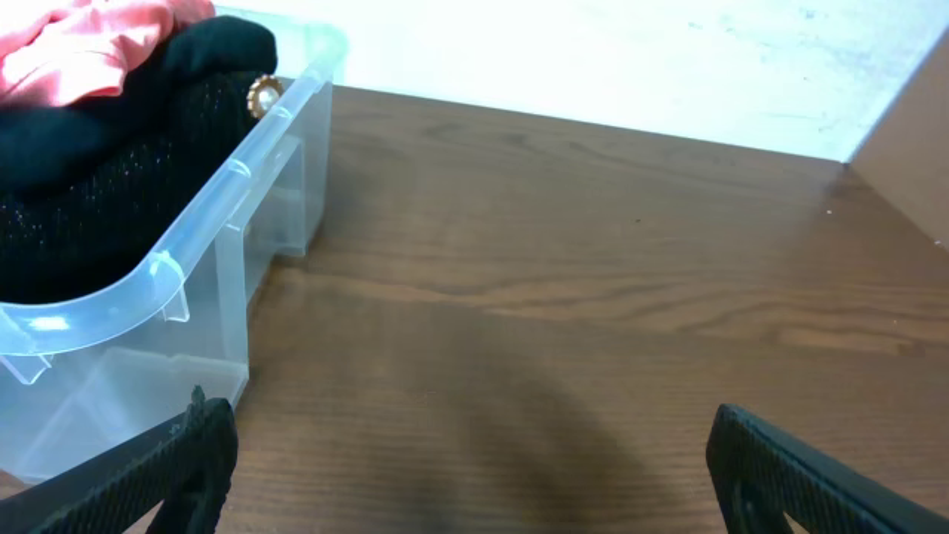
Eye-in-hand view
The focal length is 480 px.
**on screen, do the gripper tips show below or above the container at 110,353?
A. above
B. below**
B. below

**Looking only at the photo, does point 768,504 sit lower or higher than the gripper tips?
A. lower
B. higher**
A. lower

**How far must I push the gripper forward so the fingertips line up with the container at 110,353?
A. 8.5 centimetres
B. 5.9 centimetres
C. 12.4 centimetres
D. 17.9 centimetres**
B. 5.9 centimetres

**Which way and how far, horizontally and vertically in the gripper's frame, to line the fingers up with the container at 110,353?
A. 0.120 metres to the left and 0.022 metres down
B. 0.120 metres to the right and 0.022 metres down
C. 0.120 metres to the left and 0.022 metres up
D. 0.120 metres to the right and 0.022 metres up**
A. 0.120 metres to the left and 0.022 metres down

